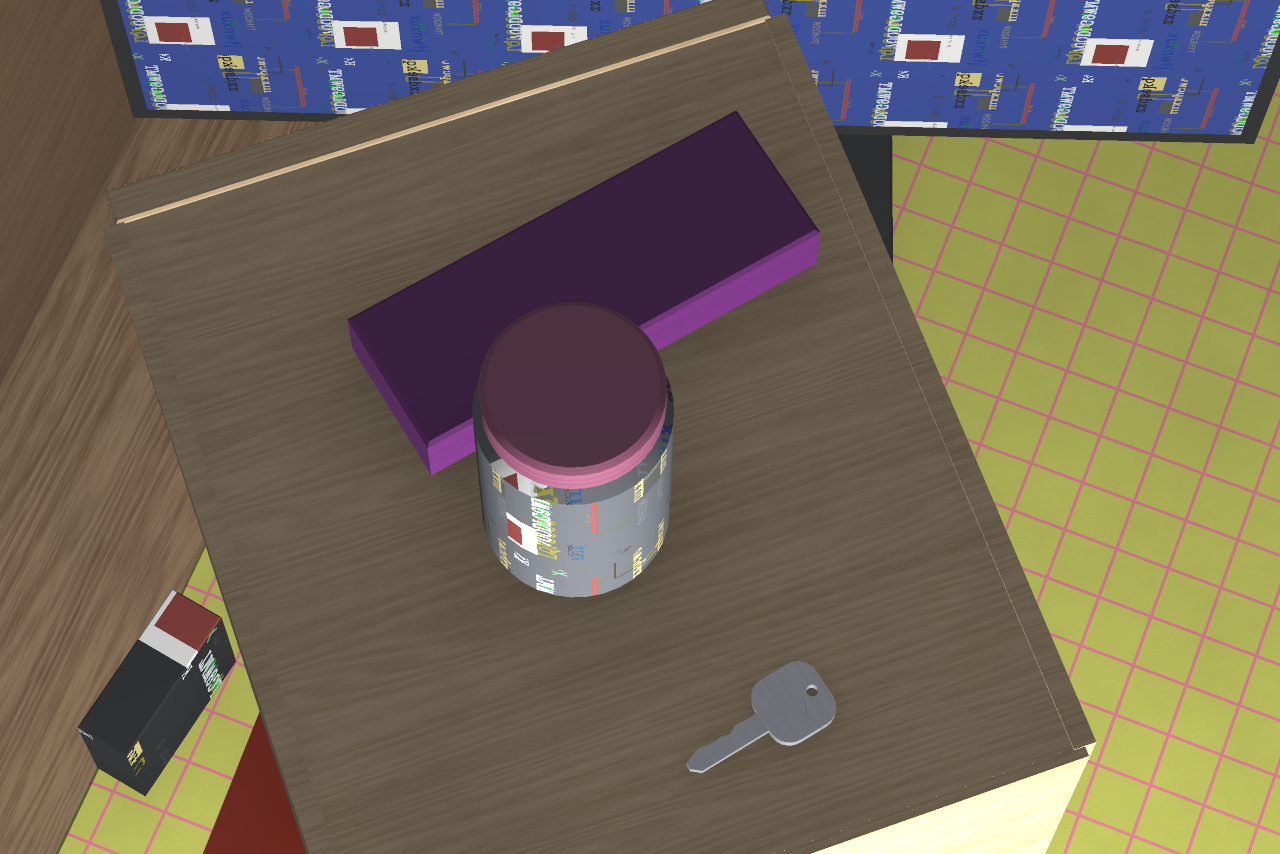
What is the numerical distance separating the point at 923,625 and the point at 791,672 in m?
0.048

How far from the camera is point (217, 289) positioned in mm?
1164

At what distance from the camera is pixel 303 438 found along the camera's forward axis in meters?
1.144

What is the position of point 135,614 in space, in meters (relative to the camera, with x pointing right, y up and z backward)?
(-0.364, -0.135, -2.431)

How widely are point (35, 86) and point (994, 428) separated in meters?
0.849

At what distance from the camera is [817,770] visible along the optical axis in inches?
43.35

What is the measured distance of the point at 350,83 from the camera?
5.703 feet

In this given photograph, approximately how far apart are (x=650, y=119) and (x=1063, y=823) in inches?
25.38

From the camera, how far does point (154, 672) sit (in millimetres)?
1665

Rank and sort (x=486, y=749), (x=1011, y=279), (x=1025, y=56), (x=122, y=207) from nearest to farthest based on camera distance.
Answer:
1. (x=486, y=749)
2. (x=122, y=207)
3. (x=1025, y=56)
4. (x=1011, y=279)

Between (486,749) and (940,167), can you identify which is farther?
(940,167)

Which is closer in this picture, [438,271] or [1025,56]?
[438,271]

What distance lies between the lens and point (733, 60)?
3.935 feet

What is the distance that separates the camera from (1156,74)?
171.0 cm

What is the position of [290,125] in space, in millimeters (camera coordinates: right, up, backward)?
(-267, 231, -2581)

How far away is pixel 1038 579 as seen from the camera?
1764 millimetres

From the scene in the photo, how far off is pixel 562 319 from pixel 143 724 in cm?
67.9
